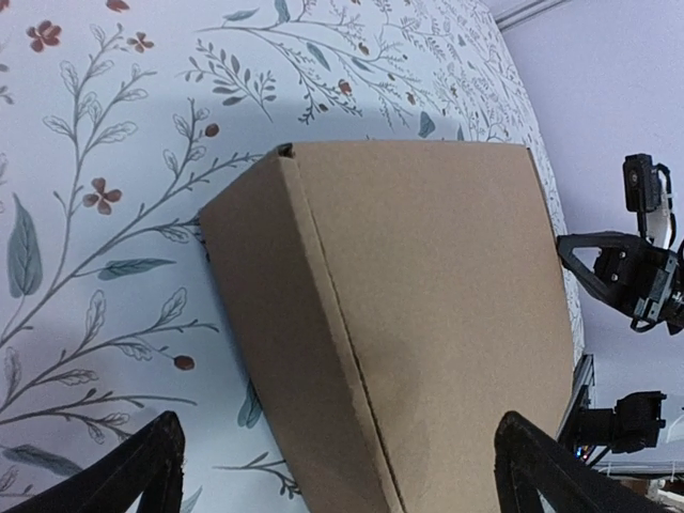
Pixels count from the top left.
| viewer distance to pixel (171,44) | 6 inches |
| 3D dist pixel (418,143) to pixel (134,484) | 6 inches |
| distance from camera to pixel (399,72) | 11 inches |
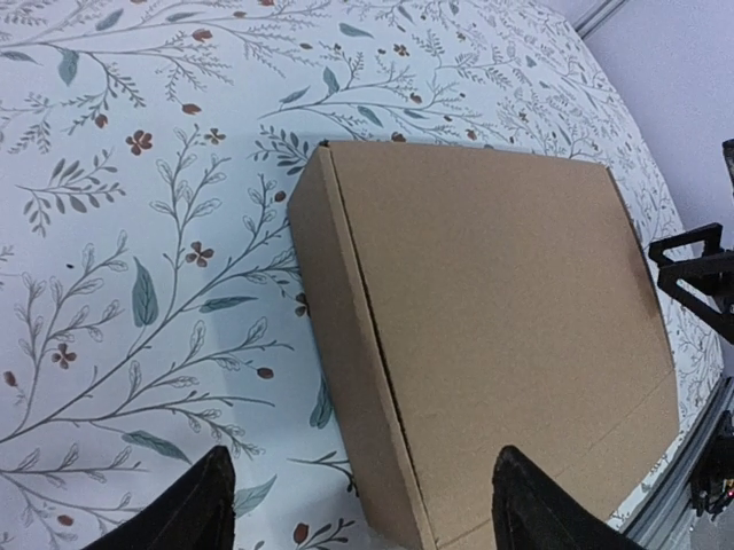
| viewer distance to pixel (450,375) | 6 inches |
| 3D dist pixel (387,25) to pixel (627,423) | 15 inches |
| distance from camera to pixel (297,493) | 7 inches |
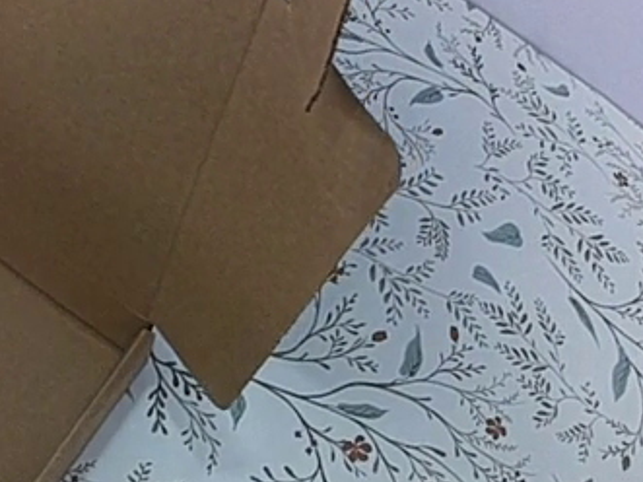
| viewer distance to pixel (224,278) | 9 inches |
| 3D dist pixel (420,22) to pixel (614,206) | 8 inches |
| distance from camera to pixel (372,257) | 16 inches |
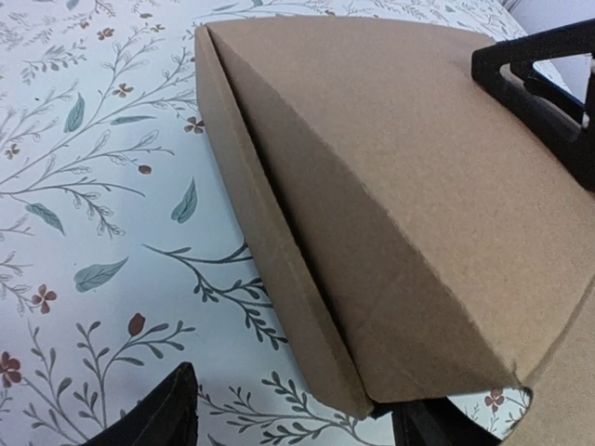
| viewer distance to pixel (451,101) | 4 inches |
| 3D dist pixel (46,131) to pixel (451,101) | 9 inches |
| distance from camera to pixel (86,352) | 5 inches |
